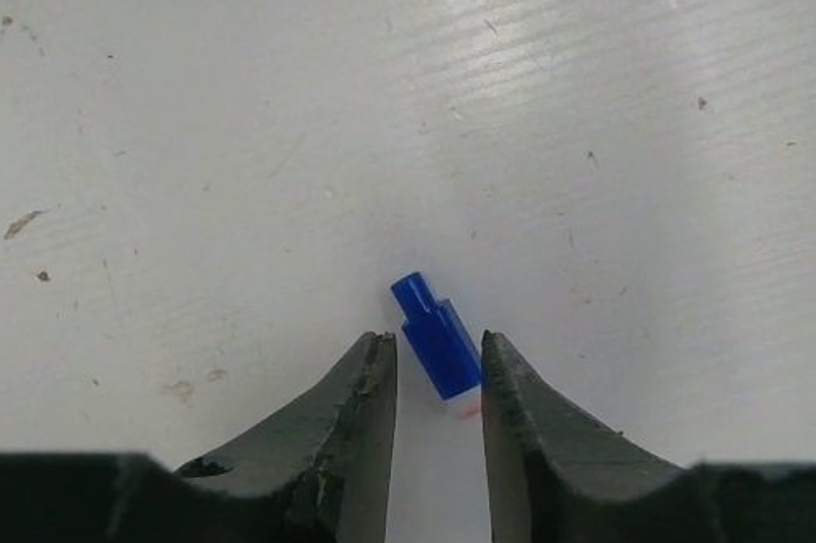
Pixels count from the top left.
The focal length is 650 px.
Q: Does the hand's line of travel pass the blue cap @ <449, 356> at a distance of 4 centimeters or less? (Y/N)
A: Y.
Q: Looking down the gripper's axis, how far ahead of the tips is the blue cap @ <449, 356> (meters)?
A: Roughly 0.009 meters ahead of the tips.
